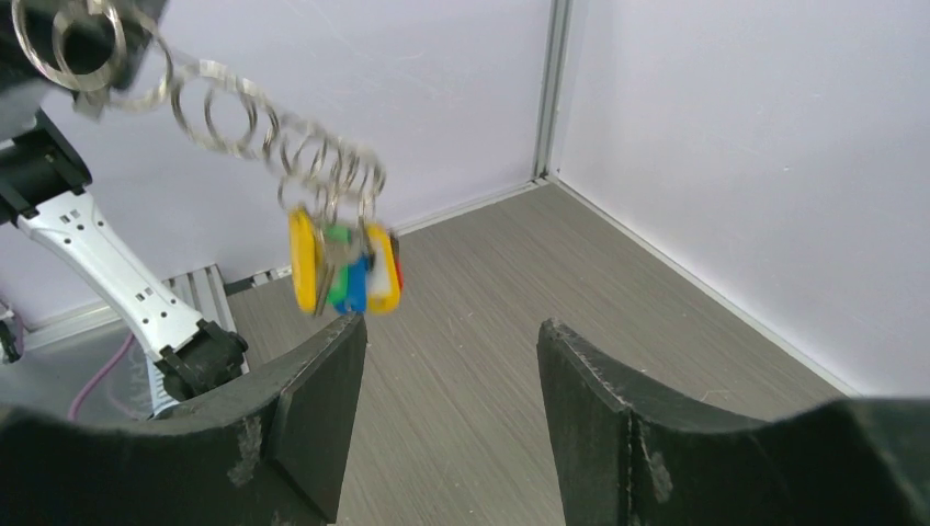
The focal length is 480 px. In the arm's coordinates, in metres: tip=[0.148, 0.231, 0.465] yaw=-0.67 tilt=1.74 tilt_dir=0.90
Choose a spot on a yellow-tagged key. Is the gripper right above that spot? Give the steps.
Yellow-tagged key: at (298, 218)
Going straight down, the gripper lands: below the image
Error right in the image ≈ -0.061 m
Error up in the image ≈ 0.056 m
Image right, in the arm's axes = (cos(yaw), sin(yaw)) = (cos(-0.67), sin(-0.67)) = (0.784, -0.621)
Image up, in the arm's axes = (-sin(yaw), cos(yaw)) = (0.621, 0.784)
Move = error right · image right + error up · image up = -0.061 · (0.784, -0.621) + 0.056 · (0.621, 0.784) = (-0.013, 0.082) m
Goal = tip + move = (0.148, 0.231) + (-0.013, 0.082) = (0.135, 0.313) m
Length of the move = √((-0.013)² + 0.082²) = 0.083 m
Lined up (within 0.02 m)? 0.083 ≥ 0.02, so no
